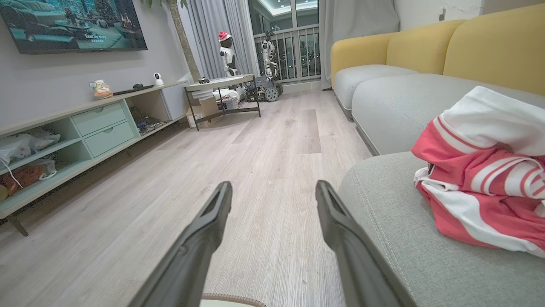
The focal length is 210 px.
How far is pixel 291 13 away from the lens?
3550 millimetres

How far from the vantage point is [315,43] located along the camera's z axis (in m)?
3.613

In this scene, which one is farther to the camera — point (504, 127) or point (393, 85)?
point (393, 85)

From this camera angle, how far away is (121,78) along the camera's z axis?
2031 millimetres

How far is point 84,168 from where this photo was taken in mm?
1368

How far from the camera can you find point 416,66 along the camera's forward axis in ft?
5.823

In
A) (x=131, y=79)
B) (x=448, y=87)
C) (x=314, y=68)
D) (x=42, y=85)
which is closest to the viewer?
(x=448, y=87)

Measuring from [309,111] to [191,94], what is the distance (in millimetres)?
1296

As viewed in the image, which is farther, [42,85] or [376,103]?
[42,85]

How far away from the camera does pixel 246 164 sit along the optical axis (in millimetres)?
1381

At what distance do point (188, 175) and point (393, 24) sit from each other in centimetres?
330.5

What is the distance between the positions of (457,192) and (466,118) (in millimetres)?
91

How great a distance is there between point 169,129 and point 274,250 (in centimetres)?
232.9

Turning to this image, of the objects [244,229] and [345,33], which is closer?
[244,229]

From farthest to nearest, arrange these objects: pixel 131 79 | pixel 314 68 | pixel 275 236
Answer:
1. pixel 314 68
2. pixel 131 79
3. pixel 275 236

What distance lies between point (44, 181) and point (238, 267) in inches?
53.30

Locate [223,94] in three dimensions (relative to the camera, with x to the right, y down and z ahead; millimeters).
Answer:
(-686, -847, 3018)

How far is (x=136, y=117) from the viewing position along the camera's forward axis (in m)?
2.091

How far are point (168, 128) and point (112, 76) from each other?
839 mm

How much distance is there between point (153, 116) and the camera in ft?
7.191

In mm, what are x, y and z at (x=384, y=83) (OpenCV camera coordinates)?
(684, -425, 1284)

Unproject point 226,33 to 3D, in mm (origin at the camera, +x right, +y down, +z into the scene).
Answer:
(-702, -1854, 3273)

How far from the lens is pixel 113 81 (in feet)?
6.368
